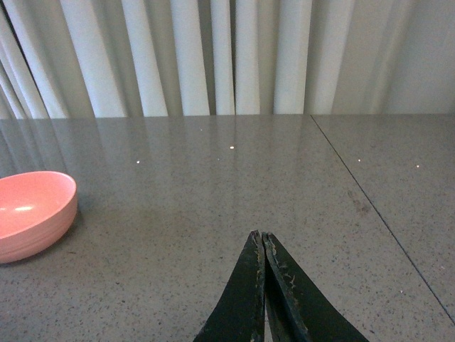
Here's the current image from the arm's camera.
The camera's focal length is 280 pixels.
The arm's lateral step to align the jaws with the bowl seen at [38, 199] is 26.5 cm to the left.
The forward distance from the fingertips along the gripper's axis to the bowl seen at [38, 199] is 23.5 cm.
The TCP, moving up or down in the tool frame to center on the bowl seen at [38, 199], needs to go 15.0 cm down.
